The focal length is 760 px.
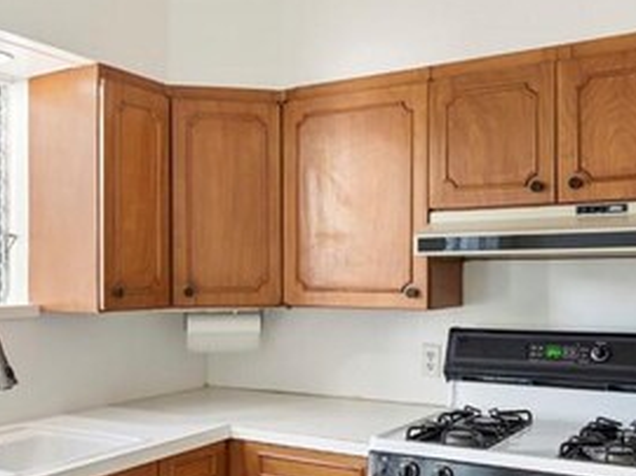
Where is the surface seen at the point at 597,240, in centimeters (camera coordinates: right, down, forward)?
(74, 1, 208)

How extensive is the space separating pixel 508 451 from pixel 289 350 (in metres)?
1.24

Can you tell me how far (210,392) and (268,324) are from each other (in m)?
0.37

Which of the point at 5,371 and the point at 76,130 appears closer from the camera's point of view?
the point at 5,371

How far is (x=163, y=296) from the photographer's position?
262 cm

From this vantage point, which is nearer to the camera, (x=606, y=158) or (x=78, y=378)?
(x=606, y=158)

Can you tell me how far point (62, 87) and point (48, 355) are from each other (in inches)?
35.6

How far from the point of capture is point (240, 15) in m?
2.94

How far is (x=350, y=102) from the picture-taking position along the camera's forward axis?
2.67 metres

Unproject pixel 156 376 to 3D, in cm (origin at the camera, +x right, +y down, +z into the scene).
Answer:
(-65, 56, 298)

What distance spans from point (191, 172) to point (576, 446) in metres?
1.54

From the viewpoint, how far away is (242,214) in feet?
8.98

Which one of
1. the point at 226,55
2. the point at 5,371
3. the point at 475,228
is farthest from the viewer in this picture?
the point at 226,55

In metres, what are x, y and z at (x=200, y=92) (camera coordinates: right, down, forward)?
(-0.43, -0.52, 2.74)

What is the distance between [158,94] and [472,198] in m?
1.14

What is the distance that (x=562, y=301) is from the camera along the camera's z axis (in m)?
2.53

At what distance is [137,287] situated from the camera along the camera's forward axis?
2.52 m

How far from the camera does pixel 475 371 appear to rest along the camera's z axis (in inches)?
99.6

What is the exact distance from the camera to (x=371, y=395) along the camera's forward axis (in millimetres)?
2855

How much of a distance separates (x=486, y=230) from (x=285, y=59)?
3.64 ft

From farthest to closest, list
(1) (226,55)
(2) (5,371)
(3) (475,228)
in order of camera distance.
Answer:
(1) (226,55), (3) (475,228), (2) (5,371)

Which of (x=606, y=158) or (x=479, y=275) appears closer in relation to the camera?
(x=606, y=158)

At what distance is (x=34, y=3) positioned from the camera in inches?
92.7
